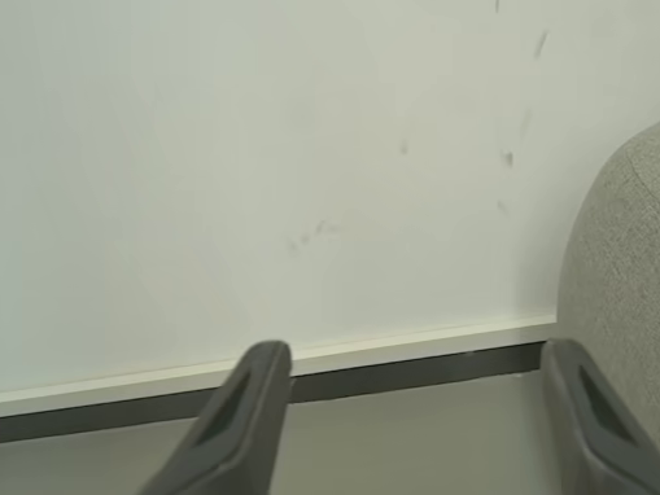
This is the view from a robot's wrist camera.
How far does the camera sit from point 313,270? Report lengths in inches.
It's about 24.5 inches away.
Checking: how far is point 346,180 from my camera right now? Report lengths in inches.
The depth is 22.7 inches.
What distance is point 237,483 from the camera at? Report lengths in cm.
That's 8.4 centimeters.
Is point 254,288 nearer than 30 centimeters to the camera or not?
nope
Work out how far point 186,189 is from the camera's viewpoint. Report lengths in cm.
I'd say 59.5 centimeters.
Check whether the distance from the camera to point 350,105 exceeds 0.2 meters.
yep
